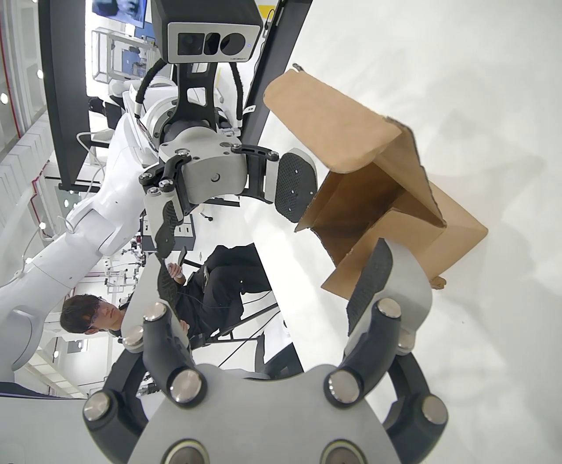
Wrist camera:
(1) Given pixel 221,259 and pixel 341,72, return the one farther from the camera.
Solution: pixel 221,259
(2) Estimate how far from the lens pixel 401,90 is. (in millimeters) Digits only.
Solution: 208
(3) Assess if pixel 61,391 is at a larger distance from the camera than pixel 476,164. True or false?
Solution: true
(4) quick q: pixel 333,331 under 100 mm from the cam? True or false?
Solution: false
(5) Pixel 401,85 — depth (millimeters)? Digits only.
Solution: 208
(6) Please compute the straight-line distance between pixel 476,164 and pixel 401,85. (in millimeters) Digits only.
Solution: 114
